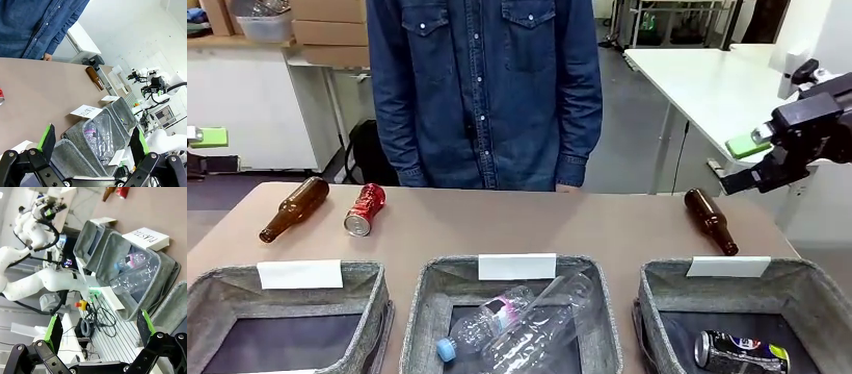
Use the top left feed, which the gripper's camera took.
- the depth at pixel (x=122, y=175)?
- 804 mm.
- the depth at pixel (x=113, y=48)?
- 3580 mm.
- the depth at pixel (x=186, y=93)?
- 2798 mm.
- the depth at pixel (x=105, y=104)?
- 939 mm.
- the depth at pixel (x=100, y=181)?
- 75 mm.
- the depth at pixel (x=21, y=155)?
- 93 mm.
